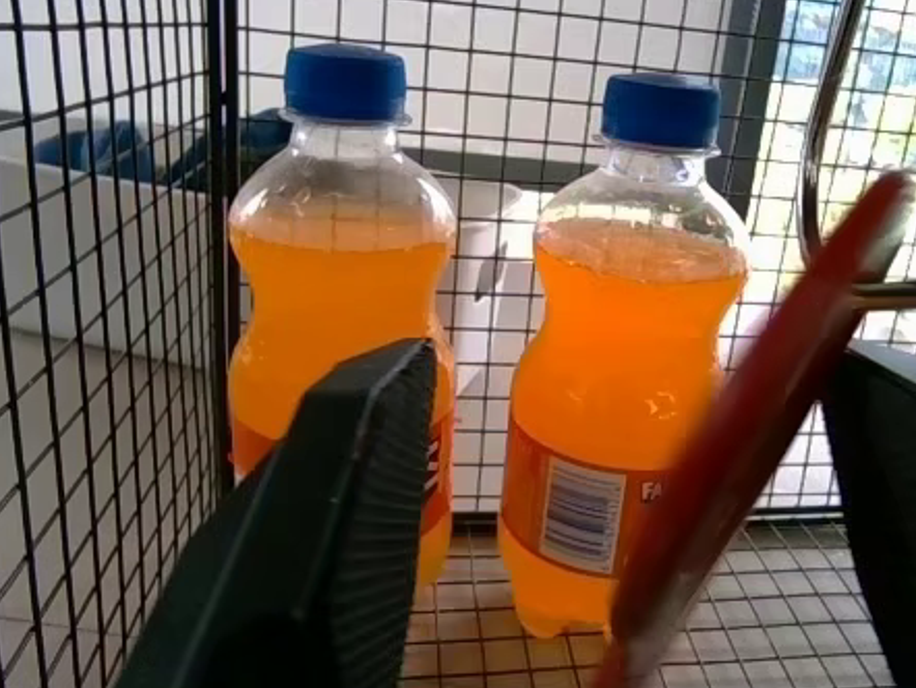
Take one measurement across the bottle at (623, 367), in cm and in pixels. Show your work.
Physical size: about 15.1 cm
Opposite edges: (585, 623), (667, 76)
Size in the image = sqrt((667 - 585)^2 + (623 - 76)^2) = 553 px
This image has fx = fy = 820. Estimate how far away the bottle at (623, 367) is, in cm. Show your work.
Depth = focal length * physical size / size in the image = 820 * 15.1 / 553 = 22.4 cm
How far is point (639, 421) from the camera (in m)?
0.212
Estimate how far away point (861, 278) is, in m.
0.077
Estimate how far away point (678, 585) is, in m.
0.079
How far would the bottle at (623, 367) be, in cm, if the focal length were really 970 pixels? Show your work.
Depth = focal length * physical size / size in the image = 970 * 15.1 / 553 = 26.5 cm
